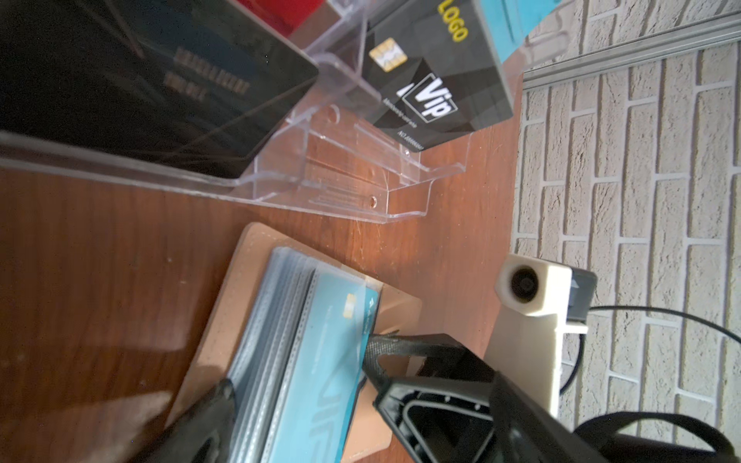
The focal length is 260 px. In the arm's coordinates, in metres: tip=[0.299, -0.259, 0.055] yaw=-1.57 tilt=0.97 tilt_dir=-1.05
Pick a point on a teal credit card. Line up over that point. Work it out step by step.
Teal credit card: pixel (320, 401)
Spot straight below the gripper: (305, 364)
Offset right in the picture: about 0.009 m
Offset up in the picture: about -0.020 m
Picture right, in the arm's axes = (cos(yaw), sin(yaw)) = (cos(-1.57), sin(-1.57)) = (0.001, -1.000)
Picture up, in the arm's axes = (-sin(yaw), cos(yaw)) = (1.000, 0.001)
Move = offset right * picture right + offset up * picture up = 0.009 * (0.001, -1.000) + (-0.020) * (1.000, 0.001) = (-0.020, -0.009) m
Goal = tip + move = (0.299, -0.259) + (-0.020, -0.009) = (0.279, -0.268) m
Distance to move = sqrt((-0.020)^2 + (-0.009)^2) = 0.022 m
Already lined up (within 0.02 m)? 0.022 >= 0.02, so no
